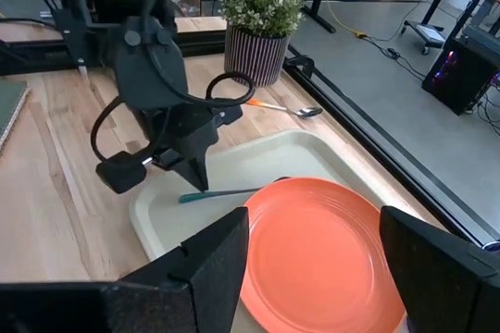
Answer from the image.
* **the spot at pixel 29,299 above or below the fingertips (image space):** below
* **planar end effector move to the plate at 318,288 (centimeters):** 2.9 right and 24.5 down
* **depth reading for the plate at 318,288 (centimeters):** 41.1
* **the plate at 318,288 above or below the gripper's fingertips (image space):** below
